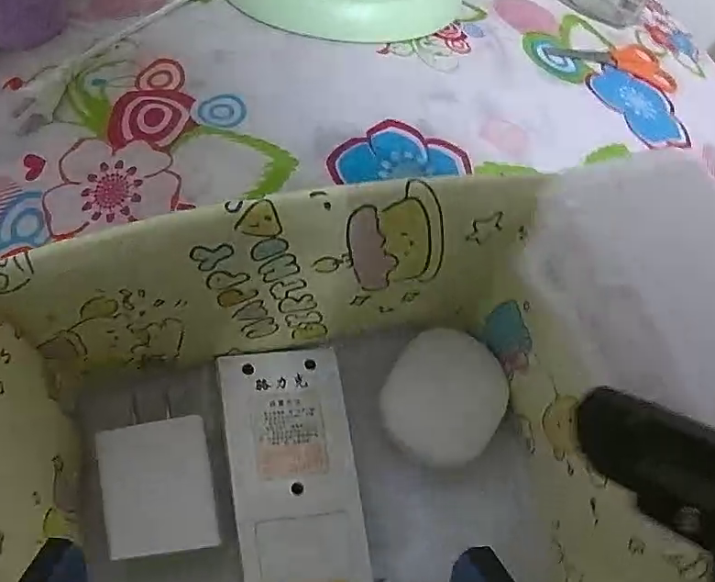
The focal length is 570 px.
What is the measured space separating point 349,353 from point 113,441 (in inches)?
3.75

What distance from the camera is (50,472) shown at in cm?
15.5

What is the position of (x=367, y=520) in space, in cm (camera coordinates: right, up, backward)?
(0.5, -8.5, -19.9)

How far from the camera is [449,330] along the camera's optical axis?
0.712 feet

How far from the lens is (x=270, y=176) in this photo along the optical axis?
27.5cm

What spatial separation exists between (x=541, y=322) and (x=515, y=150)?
156mm

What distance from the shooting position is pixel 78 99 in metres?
0.288

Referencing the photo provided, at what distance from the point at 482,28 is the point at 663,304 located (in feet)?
1.112

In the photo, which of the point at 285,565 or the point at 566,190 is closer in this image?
the point at 566,190

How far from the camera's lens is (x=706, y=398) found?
0.091 m

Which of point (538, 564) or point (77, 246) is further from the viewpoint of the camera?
point (538, 564)

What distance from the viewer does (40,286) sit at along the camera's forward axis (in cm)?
13.6

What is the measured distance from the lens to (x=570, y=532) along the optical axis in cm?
18.2

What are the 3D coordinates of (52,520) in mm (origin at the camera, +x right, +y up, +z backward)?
(-93, -69, -144)

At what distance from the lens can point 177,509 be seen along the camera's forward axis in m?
0.167

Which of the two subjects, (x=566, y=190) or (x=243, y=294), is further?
(x=243, y=294)
